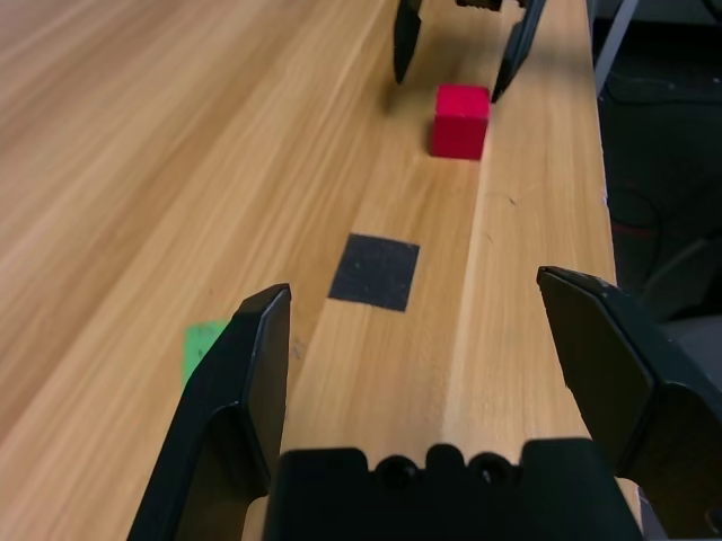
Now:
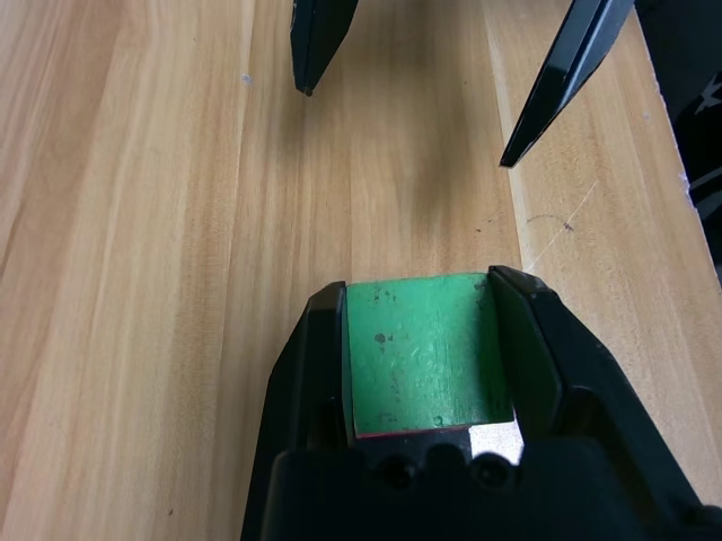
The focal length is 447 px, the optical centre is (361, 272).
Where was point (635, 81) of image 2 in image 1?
[584, 138]
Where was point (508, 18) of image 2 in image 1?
[506, 95]
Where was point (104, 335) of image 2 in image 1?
[203, 203]
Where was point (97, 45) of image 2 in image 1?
[250, 75]
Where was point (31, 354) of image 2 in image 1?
[159, 204]
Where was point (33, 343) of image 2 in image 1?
[163, 199]
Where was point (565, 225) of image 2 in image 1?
[510, 201]
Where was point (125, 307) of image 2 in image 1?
[220, 193]
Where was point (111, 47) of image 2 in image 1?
[257, 77]
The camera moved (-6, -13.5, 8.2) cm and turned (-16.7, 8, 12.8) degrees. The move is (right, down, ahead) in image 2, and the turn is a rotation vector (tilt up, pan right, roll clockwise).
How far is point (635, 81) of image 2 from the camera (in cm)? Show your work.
In image 1: (584, 138)
Lens distortion: small
With the camera's turn undone = (584, 138) rotated by (16.7, -8, -12.8) degrees = (486, -55)
Shift in x = 486 − 635 = -149 px
Pixels from centre = 486 − 361 = 125 px
Depth = (focal length × move right − pixels from centre × move ahead) ÷ shift = (447 × (-6) − 125 × 8.2) ÷ (-149) = (-2682 − 1025) ÷ (-149) = -3707 ÷ (-149) = 24.9 cm
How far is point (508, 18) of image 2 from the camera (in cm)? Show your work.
In image 1: (506, 95)
Lens distortion: small
With the camera's turn undone = (506, 95) rotated by (16.7, -8, -12.8) degrees = (396, -98)
Shift in y = -98 − 18 = -116 px
Pixels from centre = -98 − 272 = -370 px
Depth = (focal length × move down − pixels from centre × move ahead) ÷ shift = (447 × (-13.5) − (-370) × 8.2) ÷ (-116) = (-6034.5 − (-3034)) ÷ (-116) = -3000.5 ÷ (-116) = 25.9 cm
